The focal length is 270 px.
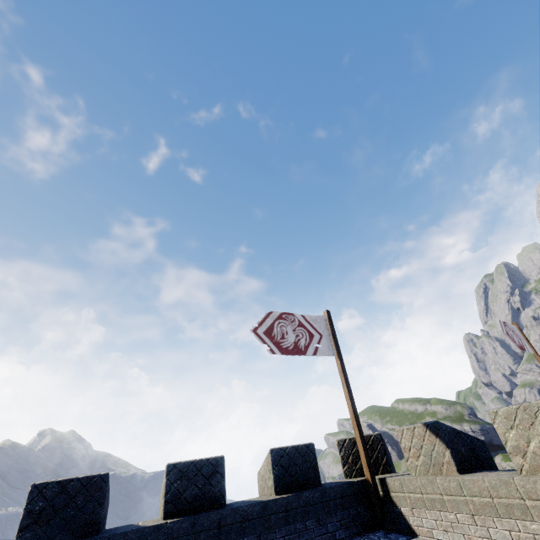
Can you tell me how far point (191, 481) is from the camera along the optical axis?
6.18 m

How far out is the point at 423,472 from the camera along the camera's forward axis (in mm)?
6164

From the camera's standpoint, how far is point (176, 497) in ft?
19.5

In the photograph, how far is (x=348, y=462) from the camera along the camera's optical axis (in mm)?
7867

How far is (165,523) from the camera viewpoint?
5.45 meters

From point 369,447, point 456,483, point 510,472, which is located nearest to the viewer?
point 510,472

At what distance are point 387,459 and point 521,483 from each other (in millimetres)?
3791

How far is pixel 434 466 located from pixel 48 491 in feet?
26.3

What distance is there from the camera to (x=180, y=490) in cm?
602

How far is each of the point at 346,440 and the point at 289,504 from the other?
8.50 ft

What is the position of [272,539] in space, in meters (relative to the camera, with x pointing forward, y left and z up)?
(5.89, -0.05, -5.88)

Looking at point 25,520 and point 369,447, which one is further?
point 369,447

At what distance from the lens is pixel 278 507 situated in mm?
6250

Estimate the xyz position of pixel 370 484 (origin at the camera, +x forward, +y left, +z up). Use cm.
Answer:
(680, -254, -541)

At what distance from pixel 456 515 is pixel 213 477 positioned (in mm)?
5064

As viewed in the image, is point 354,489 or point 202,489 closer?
point 202,489

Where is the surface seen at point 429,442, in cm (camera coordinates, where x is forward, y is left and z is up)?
(611, -360, -390)

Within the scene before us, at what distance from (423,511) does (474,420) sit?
99761 mm

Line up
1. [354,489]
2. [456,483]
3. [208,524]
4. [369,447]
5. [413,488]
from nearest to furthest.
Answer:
[456,483] < [208,524] < [413,488] < [354,489] < [369,447]

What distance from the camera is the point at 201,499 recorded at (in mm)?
6062

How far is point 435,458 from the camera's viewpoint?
19.5 feet

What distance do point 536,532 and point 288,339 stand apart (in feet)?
18.8

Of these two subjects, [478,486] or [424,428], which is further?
[424,428]
